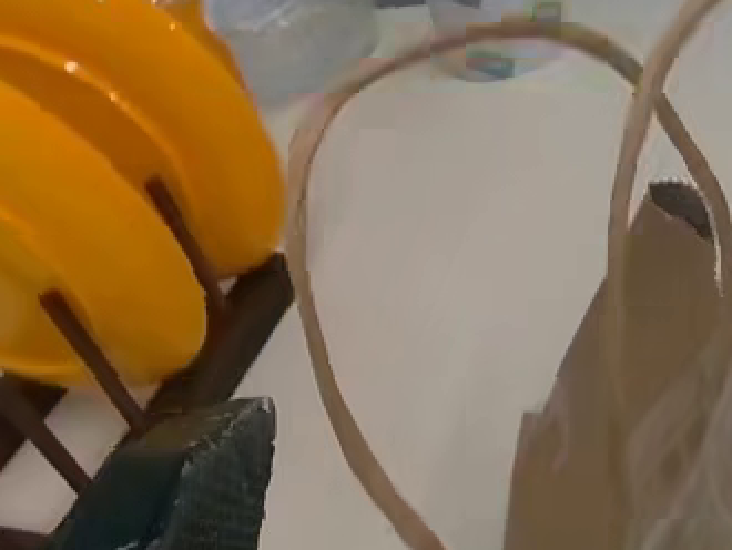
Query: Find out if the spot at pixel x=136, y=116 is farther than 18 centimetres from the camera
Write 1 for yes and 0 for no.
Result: 1
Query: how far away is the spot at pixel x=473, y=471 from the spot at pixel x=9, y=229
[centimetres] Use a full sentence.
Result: The spot at pixel x=9, y=229 and the spot at pixel x=473, y=471 are 18.0 centimetres apart.
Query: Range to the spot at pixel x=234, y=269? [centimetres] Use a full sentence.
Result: The camera is separated from the spot at pixel x=234, y=269 by 42.9 centimetres.
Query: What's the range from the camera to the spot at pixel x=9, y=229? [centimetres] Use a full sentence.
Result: The spot at pixel x=9, y=229 appears at a camera distance of 30.5 centimetres.
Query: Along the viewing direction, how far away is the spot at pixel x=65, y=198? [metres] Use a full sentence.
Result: In camera coordinates, the spot at pixel x=65, y=198 has a depth of 0.299 metres.
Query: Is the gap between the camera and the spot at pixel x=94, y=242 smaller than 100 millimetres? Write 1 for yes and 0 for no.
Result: 0
